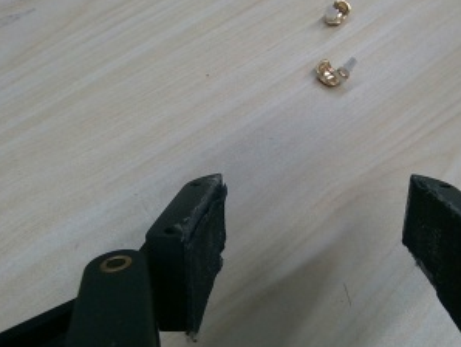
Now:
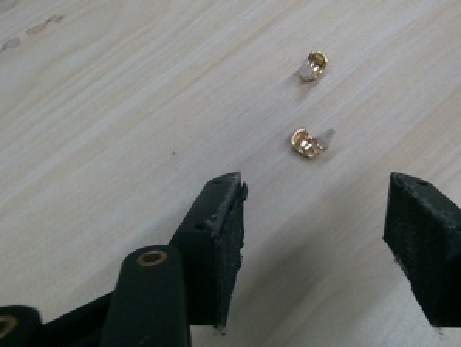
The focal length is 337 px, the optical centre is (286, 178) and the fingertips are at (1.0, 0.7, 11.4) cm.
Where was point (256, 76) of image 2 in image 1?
[285, 19]
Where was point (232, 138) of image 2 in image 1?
[261, 66]
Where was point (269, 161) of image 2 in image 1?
[295, 88]
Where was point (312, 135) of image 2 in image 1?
[334, 68]
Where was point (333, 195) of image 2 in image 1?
[351, 120]
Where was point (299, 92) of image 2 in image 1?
[323, 34]
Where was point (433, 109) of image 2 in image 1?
[444, 57]
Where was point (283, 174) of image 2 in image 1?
[307, 98]
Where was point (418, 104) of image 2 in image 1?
[430, 52]
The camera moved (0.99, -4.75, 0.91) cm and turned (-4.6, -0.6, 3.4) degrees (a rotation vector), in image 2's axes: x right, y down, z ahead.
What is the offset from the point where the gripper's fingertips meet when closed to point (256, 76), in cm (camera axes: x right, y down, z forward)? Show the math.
Same point in image 1: (285, 19)
Lens distortion: small
Without the rotation = (285, 19) rotated by (4.6, 0.6, -3.4) degrees = (278, -15)
Disparity in y = -15 - 76 = -91 px
Pixels from centre = -15 - 178 = -193 px
Depth = (focal length * move down - pixels from centre * move ahead) / disparity = (337 * (-4.75) - (-193) * 0.91) / (-91) = (-1600.75 - (-175.63)) / (-91) = -1425.12 / (-91) = 15.7 cm
Right of the camera = (x - centre x) * depth / focal length = (256 - 286) * 15.7 / 337 = -1.4 cm
Down from the camera = (y - centre y) * depth / focal length = (76 - 178) * 15.7 / 337 = -4.8 cm
From the fingertips = (right, down, depth) - fingertips = (-1.4, -4.8, 15.7) - (1.0, 0.7, 11.4) = (-2.4, -5.5, 4.3) cm
If I closed now, would that point be between the fingertips? no
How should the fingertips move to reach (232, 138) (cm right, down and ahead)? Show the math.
Same point in image 1: (261, 66)
Lens distortion: small
Without the rotation = (261, 66) rotated by (4.6, 0.6, -3.4) degrees = (256, 37)
Disparity in y = 37 - 138 = -101 px
Pixels from centre = 37 - 178 = -141 px
Depth = (focal length * move down - pixels from centre * move ahead) / disparity = (337 * (-4.75) - (-141) * 0.91) / (-101) = (-1600.75 - (-128.31)) / (-101) = -1472.44 / (-101) = 14.6 cm
Right of the camera = (x - centre x) * depth / focal length = (232 - 286) * 14.6 / 337 = -2.3 cm
Down from the camera = (y - centre y) * depth / focal length = (138 - 178) * 14.6 / 337 = -1.7 cm
From the fingertips = (right, down, depth) - fingertips = (-2.3, -1.7, 14.6) - (1.0, 0.7, 11.4) = (-3.3, -2.4, 3.2) cm
If I closed now, would that point be between the fingertips? no
